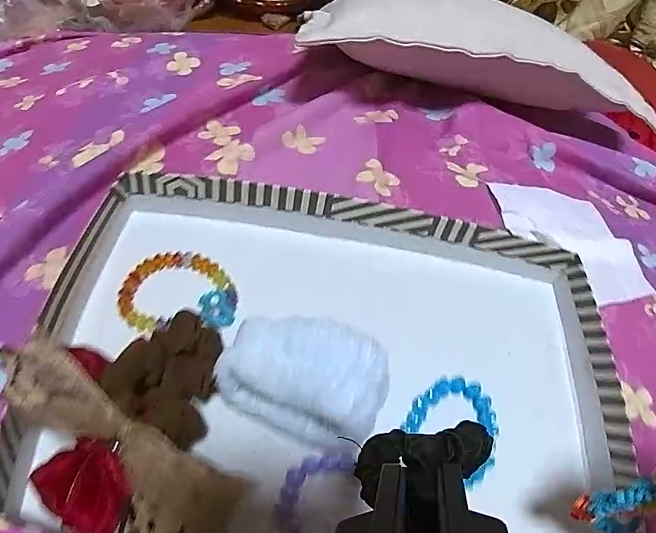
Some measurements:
- sensor-to-pixel x=569, y=18 distance: 787 mm
- pixel x=296, y=108 vs pixel x=510, y=293 nearer: pixel x=510, y=293
- pixel x=77, y=172 distance from lens: 317 mm
- nearest pick (pixel x=226, y=284, pixel x=56, y=298): pixel x=56, y=298
- pixel x=147, y=472 depth from viewpoint: 173 mm
- range pixel x=510, y=293 to pixel x=226, y=284: 195 mm
- pixel x=56, y=298 / pixel x=77, y=172 distance: 130 mm
